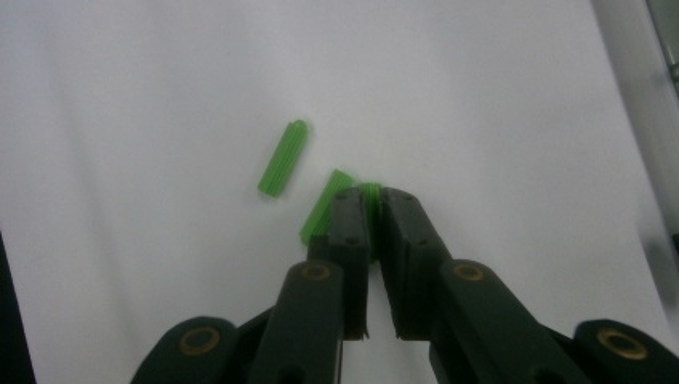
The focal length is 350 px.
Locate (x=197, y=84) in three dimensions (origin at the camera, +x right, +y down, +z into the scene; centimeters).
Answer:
(-4.6, -3.6, 11.4)

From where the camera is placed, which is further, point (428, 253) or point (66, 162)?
point (66, 162)

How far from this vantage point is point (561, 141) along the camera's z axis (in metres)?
0.11

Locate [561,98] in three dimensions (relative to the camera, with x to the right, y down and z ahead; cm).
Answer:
(7.1, -3.0, 10.9)

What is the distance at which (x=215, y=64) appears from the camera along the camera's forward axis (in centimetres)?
11.3

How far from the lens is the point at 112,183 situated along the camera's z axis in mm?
114

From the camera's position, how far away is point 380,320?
0.11 m

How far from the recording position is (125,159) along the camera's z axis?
114 mm

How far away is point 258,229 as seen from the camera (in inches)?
4.42

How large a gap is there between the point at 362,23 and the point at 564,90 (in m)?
0.07

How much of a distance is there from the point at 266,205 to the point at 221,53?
52 mm

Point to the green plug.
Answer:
(370, 194)

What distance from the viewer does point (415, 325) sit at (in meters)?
0.07

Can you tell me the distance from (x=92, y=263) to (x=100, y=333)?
23 millimetres

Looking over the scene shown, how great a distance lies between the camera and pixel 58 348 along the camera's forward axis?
0.12 m

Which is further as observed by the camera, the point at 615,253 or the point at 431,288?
the point at 615,253

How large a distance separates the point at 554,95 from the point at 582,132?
1.4 cm
